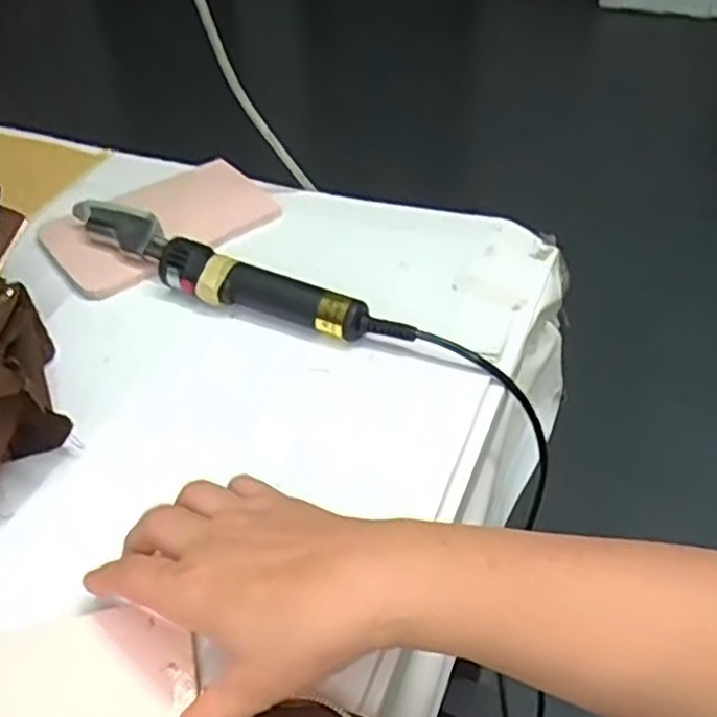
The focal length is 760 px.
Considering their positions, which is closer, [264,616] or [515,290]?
[264,616]

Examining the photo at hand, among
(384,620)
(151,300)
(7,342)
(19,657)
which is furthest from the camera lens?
(151,300)

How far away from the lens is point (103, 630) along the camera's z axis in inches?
14.74

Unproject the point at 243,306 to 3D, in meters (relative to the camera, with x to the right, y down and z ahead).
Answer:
(-0.083, -0.037, 0.545)

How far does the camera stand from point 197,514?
37.0 cm

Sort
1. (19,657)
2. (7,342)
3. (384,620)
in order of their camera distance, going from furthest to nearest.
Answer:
(7,342) → (19,657) → (384,620)

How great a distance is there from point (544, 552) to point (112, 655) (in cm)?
21.1

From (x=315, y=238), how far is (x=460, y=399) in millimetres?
193

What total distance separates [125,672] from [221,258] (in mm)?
294

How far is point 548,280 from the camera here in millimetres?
594

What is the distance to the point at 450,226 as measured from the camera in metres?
0.622

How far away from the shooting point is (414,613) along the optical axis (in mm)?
300

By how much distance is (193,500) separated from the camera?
37.9 cm

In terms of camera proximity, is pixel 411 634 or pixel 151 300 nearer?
pixel 411 634

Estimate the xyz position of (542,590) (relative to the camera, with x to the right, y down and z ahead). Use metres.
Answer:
(0.074, 0.093, 0.304)

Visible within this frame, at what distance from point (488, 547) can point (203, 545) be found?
0.415ft

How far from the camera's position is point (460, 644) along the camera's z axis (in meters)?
0.310

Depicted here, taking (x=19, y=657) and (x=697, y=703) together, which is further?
(x=19, y=657)

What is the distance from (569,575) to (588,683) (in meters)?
0.046

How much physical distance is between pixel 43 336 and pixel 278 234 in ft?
0.674

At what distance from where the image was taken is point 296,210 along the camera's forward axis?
2.110ft

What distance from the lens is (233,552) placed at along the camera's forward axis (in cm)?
33.1

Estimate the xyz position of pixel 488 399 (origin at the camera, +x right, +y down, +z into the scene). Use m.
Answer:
(0.089, 0.028, 0.517)
